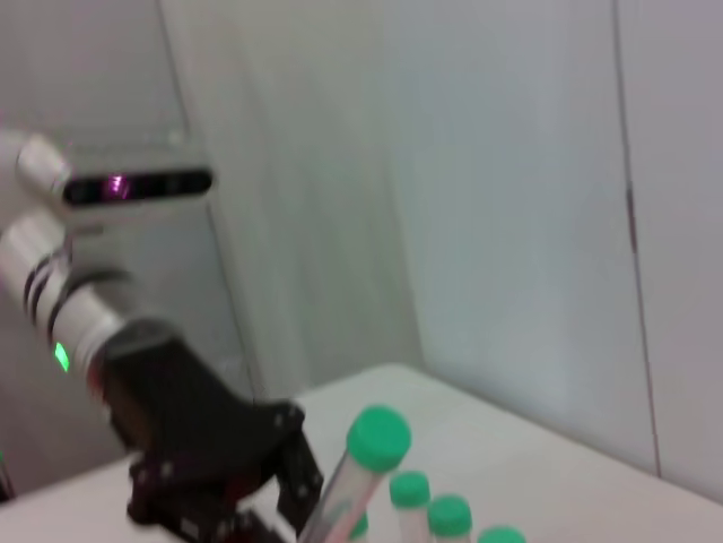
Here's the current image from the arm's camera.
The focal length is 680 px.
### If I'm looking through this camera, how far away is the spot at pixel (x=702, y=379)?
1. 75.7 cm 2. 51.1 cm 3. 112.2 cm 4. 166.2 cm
2

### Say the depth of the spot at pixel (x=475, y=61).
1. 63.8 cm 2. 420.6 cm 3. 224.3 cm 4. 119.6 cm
1

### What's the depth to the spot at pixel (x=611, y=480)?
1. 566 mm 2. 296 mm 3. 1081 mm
1

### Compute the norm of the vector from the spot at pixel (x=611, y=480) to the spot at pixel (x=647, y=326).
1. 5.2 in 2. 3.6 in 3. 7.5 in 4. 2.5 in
1

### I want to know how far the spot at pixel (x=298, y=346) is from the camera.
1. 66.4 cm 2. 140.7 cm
2

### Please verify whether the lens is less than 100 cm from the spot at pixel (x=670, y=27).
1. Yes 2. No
1

